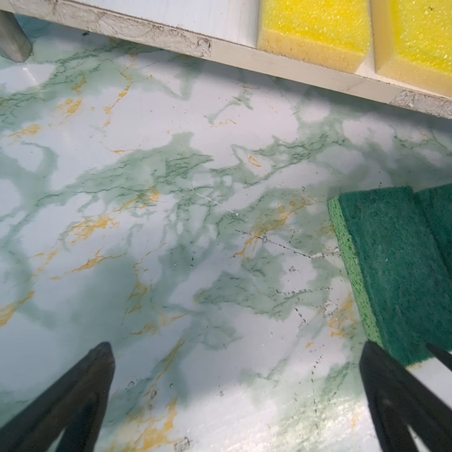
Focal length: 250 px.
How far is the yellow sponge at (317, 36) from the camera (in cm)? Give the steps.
True size: about 7.0 cm
Edge pixels: (258, 36), (370, 36)
Apparent size = 370 - 258 = 112 px
Depth = focal length * true size / apparent size = 250 * 7.0 / 112 = 15.6 cm
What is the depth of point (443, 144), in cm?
26.4
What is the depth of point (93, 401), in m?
0.085
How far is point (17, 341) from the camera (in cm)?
14.3
